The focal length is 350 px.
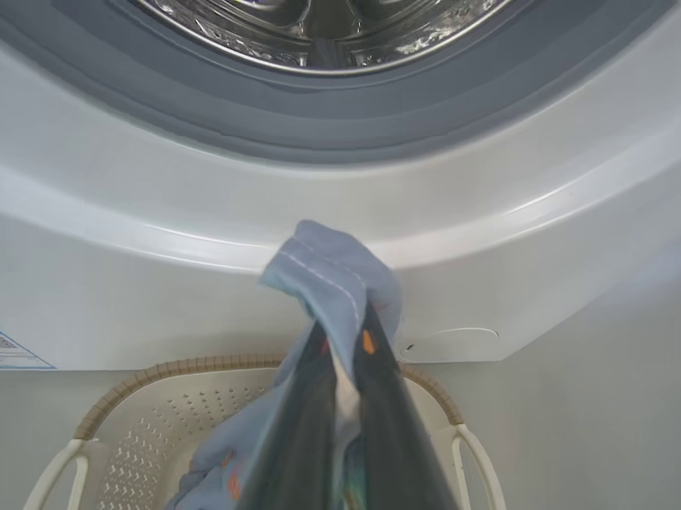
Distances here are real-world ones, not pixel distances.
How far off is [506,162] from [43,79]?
228mm

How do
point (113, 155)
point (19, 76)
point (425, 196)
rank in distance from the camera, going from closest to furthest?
point (19, 76), point (113, 155), point (425, 196)

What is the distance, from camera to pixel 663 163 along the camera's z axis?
18.7cm

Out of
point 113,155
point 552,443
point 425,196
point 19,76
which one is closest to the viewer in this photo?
point 19,76

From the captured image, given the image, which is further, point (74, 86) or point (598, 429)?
point (598, 429)

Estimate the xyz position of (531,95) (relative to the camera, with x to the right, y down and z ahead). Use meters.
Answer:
(0.096, -0.080, 0.169)

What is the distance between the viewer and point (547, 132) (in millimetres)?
186

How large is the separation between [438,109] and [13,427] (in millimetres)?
463

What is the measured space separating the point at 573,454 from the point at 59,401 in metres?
0.58

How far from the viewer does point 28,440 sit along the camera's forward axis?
33.4cm

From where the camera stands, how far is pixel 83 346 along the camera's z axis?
0.998ft

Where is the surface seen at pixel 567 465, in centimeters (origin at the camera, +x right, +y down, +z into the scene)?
(27.4, 25.4, 40.7)

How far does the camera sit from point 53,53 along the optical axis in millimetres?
137

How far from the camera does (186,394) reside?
301 mm

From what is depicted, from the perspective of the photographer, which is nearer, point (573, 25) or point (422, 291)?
point (573, 25)

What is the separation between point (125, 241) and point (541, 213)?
25.6 cm

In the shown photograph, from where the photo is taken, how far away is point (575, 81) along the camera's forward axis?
0.533 ft

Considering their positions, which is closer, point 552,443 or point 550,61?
point 550,61

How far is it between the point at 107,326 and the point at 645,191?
388mm

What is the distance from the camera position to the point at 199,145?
0.18 meters

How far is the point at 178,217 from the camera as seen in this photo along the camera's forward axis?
0.695ft

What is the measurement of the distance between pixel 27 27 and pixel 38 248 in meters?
0.12

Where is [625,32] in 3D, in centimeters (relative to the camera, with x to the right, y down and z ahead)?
(12.7, -10.0, 14.4)
